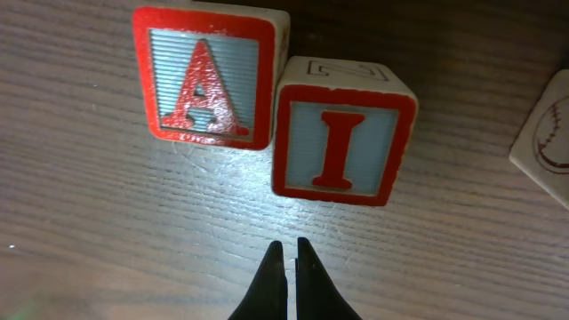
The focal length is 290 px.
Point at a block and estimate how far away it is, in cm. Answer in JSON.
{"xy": [212, 47], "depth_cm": 5.8}
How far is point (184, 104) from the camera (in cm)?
6.5
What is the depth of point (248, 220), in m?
0.119
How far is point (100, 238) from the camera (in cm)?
13.5
